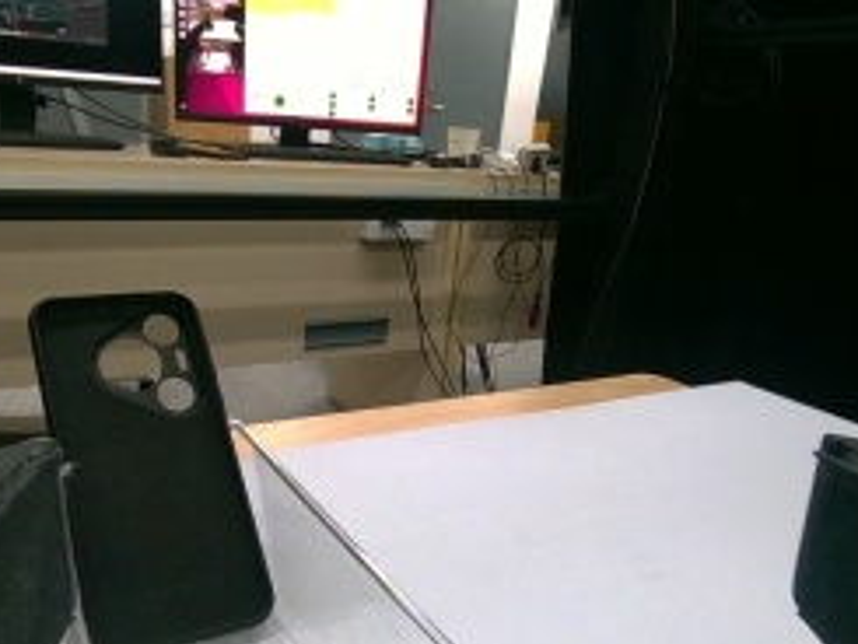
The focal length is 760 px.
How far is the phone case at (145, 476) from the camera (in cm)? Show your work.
Physical size ≈ 16.6 cm
Edges: (100, 294), (187, 641)
Size in the image = √((187 − 100)² + (641 − 294)²) = 358 px
Depth = focal length × physical size ÷ size in the image = 760 × 16.6 ÷ 358 = 35.2 cm
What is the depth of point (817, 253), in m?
1.328
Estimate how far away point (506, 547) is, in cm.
41.5
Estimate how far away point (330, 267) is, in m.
1.640
